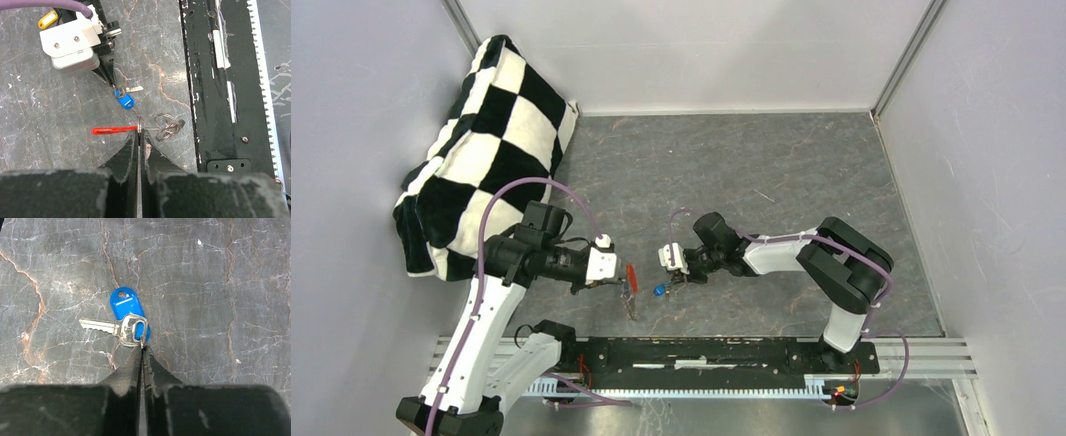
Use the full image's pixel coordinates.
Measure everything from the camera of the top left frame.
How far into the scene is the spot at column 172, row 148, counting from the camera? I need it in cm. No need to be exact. 34 cm
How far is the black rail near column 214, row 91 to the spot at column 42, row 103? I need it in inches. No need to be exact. 13 in
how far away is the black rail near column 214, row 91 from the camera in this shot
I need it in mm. 338 mm
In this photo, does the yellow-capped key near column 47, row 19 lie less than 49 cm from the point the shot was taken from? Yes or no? yes
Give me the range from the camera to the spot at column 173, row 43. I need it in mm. 356 mm
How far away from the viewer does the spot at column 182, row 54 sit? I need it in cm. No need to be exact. 35 cm
